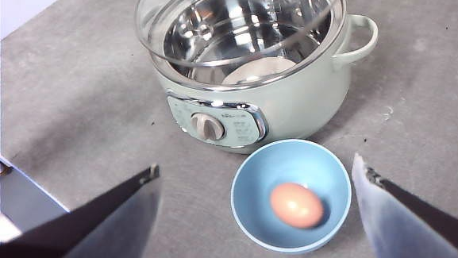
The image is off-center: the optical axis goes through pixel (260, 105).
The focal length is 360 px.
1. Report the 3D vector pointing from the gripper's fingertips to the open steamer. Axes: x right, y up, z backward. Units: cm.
(5.4, 2.9, -25.2)
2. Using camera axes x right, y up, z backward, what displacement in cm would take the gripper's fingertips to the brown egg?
(3.8, -7.5, -22.9)
